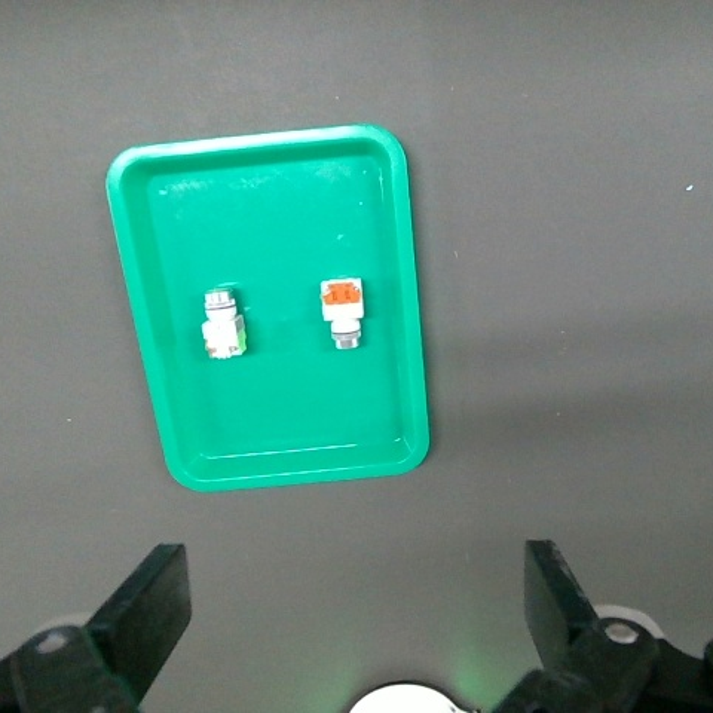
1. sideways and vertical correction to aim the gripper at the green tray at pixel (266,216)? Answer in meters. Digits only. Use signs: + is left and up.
+0.110, +0.166
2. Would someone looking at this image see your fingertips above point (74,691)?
yes
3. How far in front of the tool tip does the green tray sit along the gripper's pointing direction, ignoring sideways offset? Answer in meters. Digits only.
0.387
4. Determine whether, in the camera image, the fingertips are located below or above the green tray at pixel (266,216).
below
